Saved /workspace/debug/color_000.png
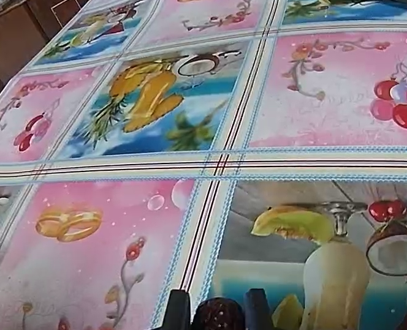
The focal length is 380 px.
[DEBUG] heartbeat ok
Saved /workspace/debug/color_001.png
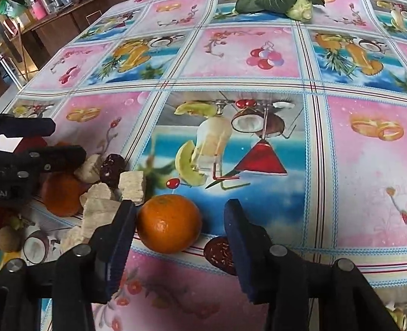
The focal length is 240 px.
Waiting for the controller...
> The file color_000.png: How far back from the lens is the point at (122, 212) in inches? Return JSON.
{"answer_in": 8.1}
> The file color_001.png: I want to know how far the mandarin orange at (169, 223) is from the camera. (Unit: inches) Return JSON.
{"answer_in": 4.5}
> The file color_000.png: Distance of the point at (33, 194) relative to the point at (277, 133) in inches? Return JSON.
{"answer_in": 6.7}
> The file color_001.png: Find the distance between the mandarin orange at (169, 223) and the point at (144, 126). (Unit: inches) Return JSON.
{"answer_in": 4.4}
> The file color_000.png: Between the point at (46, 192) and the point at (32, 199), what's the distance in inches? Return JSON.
{"answer_in": 0.5}
